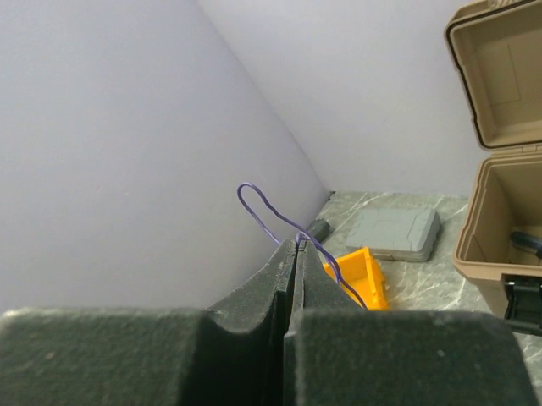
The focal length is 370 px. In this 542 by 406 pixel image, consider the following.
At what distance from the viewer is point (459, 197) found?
79.4 cm

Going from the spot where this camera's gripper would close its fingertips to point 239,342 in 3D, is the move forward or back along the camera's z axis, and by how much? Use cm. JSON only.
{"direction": "back", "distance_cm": 10.5}

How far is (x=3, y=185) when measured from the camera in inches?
26.58

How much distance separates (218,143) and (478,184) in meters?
0.591

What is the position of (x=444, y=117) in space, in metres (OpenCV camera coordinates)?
(0.340, -0.167, 0.687)

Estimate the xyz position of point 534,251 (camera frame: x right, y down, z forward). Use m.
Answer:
(0.457, 0.085, 0.586)

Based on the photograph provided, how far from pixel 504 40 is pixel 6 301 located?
0.908 metres

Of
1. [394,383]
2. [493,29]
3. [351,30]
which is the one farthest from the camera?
[351,30]

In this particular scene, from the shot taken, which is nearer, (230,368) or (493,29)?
(230,368)

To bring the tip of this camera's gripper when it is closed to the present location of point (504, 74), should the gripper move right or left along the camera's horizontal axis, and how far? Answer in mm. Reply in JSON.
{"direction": "right", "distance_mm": 346}

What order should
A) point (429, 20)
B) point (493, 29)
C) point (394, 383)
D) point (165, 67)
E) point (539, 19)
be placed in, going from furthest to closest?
1. point (165, 67)
2. point (429, 20)
3. point (493, 29)
4. point (539, 19)
5. point (394, 383)

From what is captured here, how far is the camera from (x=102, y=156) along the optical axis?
0.762m

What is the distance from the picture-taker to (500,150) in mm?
576

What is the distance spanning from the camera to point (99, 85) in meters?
0.752

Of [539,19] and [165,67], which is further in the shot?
[165,67]

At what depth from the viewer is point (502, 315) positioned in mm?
535

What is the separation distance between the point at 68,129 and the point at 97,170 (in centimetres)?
8.9

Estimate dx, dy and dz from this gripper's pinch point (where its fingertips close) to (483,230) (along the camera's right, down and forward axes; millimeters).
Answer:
(321, 25, 390)

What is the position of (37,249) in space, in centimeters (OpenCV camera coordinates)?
(-41.7, 8.5, 70.8)

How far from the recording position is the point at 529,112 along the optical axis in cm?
54.1

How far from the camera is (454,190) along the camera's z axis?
2.631 ft

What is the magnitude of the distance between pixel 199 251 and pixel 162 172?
0.204 m

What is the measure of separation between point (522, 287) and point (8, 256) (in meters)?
0.807

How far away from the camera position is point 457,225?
74.3 centimetres

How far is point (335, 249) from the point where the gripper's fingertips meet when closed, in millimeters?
793

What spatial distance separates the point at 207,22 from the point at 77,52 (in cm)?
29.7

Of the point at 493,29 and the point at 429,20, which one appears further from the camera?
the point at 429,20
